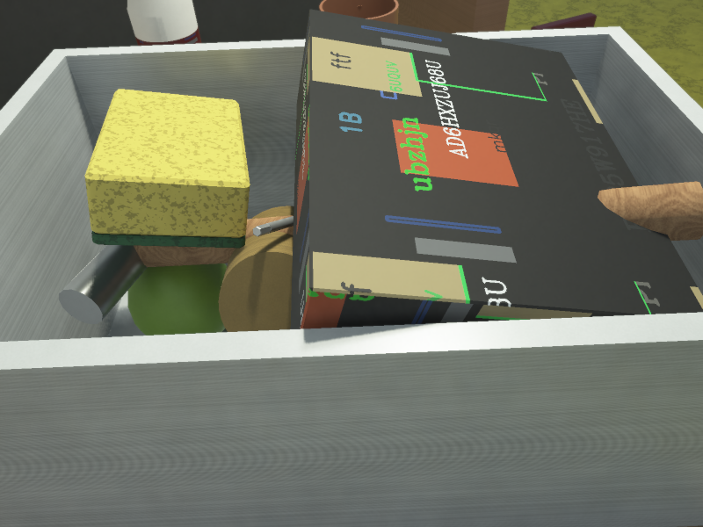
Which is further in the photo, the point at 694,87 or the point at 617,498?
the point at 694,87

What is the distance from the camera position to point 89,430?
0.205 metres

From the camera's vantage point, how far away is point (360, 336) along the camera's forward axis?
0.182m

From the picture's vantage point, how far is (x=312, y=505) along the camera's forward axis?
261mm

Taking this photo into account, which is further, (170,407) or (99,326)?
(99,326)

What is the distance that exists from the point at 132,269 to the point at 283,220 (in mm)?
111

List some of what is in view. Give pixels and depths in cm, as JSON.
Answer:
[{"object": "sponge", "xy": [169, 172], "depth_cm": 26.0}]

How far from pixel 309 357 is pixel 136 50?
28.0 centimetres

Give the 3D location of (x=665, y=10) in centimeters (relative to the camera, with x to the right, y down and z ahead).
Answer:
(177.3, -142.6, 305.3)

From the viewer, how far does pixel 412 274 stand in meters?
0.187

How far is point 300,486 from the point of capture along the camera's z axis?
245 mm

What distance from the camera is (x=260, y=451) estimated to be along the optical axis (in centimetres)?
22.1

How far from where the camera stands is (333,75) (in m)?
0.260

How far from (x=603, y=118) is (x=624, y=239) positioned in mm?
180

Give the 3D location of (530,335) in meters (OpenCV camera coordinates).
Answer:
(0.060, 0.024, 0.180)

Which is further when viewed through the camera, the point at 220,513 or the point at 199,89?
the point at 199,89

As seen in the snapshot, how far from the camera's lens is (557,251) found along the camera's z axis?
0.687 feet

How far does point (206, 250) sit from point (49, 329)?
0.354ft
